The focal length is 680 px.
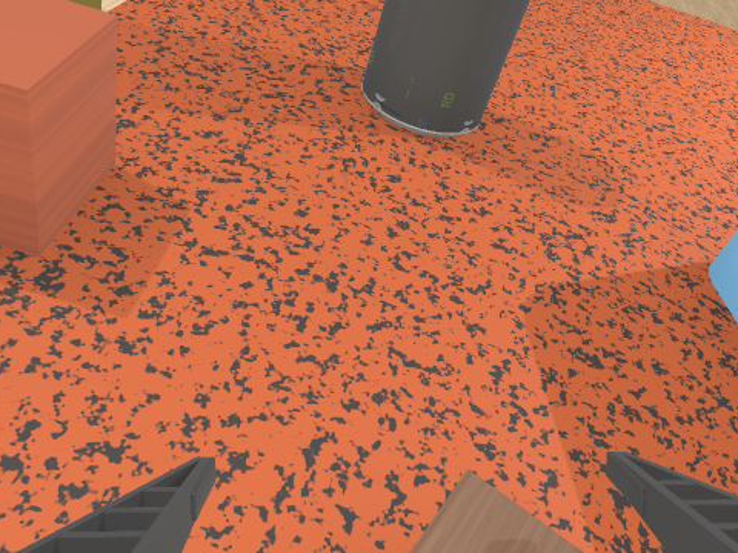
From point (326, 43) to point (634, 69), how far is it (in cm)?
24.5

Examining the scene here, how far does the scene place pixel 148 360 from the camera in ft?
0.643

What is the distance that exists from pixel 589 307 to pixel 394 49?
151 mm

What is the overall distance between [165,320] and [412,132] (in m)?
0.179

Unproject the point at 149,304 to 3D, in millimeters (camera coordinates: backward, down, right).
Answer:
(-212, 9, -69)

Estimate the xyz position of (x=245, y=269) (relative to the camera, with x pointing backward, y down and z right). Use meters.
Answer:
(-0.235, -0.002, -0.043)

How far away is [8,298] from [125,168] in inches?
3.09

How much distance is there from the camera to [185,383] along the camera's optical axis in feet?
0.635

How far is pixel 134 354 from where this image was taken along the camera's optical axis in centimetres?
19.6

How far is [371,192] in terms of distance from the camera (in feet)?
0.954

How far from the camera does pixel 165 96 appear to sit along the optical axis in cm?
30.6

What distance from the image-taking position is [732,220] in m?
0.360

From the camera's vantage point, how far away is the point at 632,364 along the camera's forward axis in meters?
0.251

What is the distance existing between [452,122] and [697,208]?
140 mm

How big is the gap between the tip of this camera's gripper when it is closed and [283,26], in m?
0.320

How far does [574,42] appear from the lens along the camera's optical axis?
1.683 feet

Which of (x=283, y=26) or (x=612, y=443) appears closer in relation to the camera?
(x=612, y=443)

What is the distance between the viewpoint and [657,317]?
0.910 feet

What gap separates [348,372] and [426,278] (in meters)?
0.061

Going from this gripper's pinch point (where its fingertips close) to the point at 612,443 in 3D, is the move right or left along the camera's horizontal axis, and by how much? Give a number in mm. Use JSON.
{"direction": "right", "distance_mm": 70}

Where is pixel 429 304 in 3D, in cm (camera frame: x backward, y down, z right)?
(-24.6, 1.0, 2.2)
